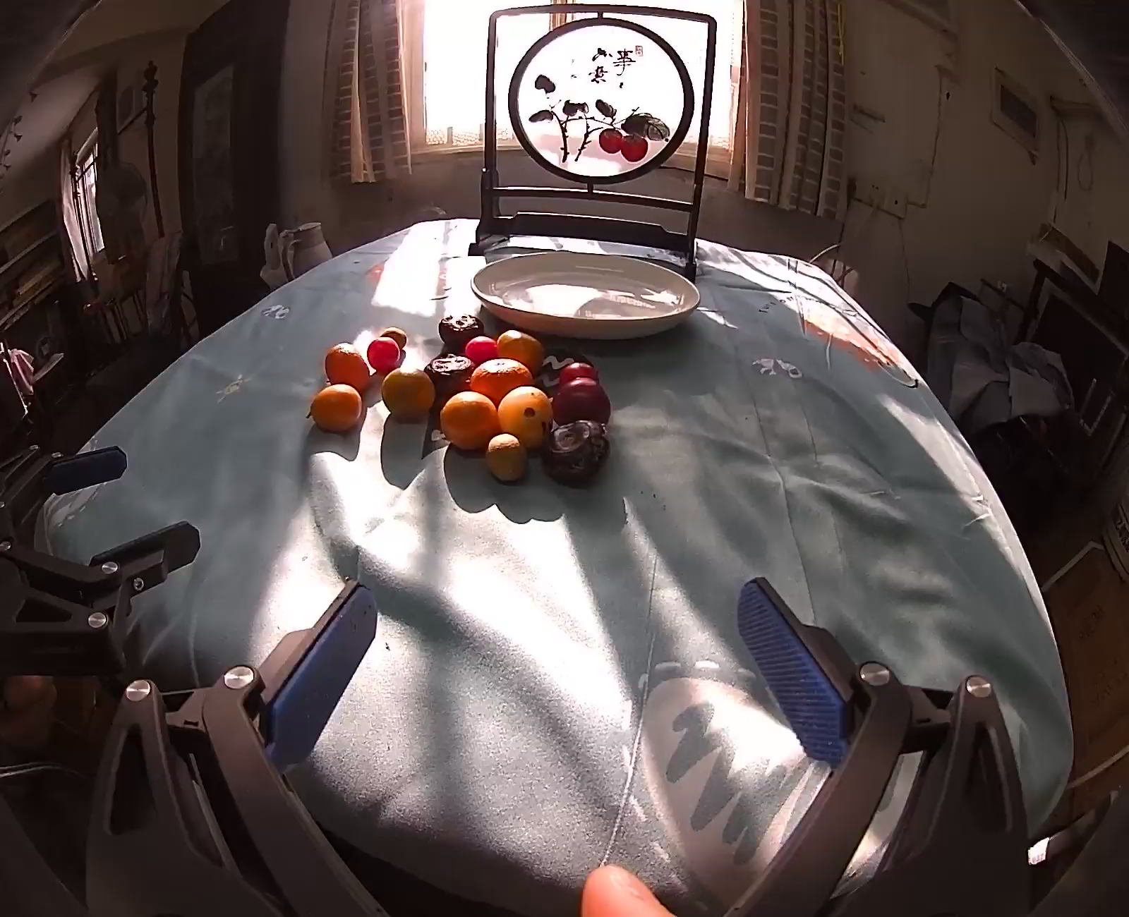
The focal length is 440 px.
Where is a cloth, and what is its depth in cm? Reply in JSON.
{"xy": [558, 702], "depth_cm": 14.8}
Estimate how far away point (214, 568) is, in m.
0.189
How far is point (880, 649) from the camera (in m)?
0.168
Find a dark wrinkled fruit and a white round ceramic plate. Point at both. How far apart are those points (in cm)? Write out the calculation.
Dark wrinkled fruit: pixel (574, 450), depth ~ 25.8 cm
White round ceramic plate: pixel (570, 294), depth ~ 49.7 cm
Difference across the image ~ 19.4 cm
Depth difference = 49.7 - 25.8 = 23.9 cm
Straight-line distance = sqrt(difference across the image**2 + depth difference**2) = sqrt(19.4**2 + 23.9**2) = 30.8 cm
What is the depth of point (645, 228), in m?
0.627
